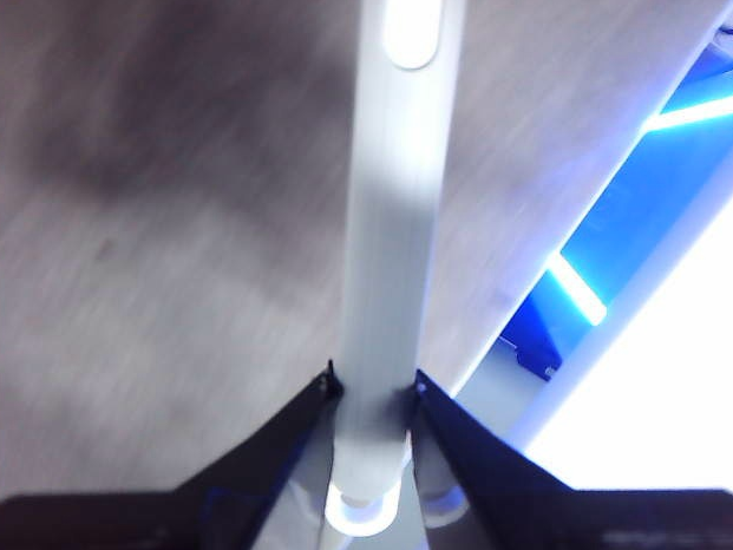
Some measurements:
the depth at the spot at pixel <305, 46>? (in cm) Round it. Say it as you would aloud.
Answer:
nineteen centimetres
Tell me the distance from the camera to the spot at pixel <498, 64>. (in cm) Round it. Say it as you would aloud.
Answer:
nineteen centimetres
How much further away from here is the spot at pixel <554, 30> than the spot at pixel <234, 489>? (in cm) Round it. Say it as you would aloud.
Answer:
eleven centimetres
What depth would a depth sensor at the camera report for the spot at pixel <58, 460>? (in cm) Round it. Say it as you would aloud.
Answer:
twenty-four centimetres
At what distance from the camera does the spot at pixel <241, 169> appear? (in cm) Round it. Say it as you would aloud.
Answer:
twenty centimetres
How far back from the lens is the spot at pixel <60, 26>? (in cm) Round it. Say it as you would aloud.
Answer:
twenty centimetres
